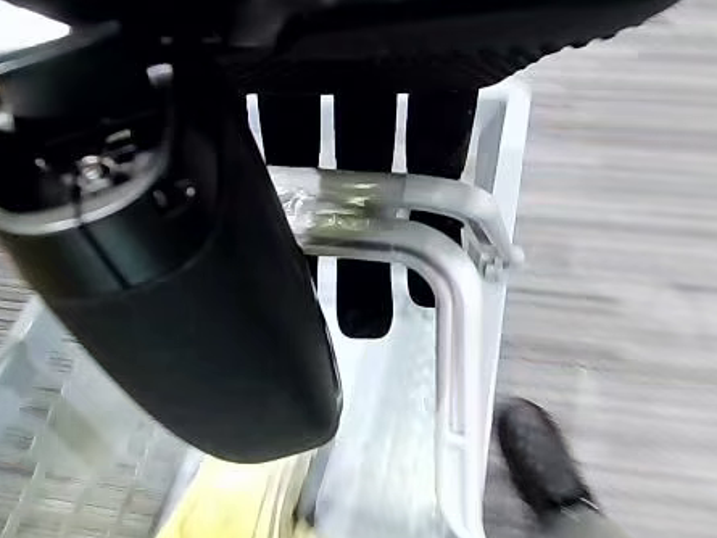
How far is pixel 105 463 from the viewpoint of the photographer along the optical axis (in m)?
0.298

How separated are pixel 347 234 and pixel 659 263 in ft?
2.201

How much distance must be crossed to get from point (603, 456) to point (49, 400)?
1.848 ft

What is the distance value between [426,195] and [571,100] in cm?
73.3

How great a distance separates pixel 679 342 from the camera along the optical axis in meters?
0.616

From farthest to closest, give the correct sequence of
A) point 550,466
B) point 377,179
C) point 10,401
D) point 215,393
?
point 550,466, point 10,401, point 377,179, point 215,393

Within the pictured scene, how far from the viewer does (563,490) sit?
21.24 inches

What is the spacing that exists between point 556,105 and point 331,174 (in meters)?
0.728

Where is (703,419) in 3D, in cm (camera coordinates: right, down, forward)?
(39.2, 17.0, 59.0)

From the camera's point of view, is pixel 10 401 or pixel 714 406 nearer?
pixel 10 401

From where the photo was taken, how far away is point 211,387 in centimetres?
6.7

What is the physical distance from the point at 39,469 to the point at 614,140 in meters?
0.756

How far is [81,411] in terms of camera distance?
296 millimetres

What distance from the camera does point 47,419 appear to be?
0.921 ft

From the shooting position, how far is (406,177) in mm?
101

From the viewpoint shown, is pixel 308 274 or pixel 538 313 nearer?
pixel 308 274

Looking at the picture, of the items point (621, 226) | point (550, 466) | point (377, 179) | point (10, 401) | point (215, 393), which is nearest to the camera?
point (215, 393)

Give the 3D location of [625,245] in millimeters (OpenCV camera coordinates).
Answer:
(346, -32, 656)

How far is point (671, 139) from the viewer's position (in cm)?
70.4

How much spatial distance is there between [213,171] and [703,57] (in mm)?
929

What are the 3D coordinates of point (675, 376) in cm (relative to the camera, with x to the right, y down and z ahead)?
(37.2, 12.4, 60.4)

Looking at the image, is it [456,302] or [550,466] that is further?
[550,466]

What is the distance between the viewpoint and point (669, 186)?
0.681 m
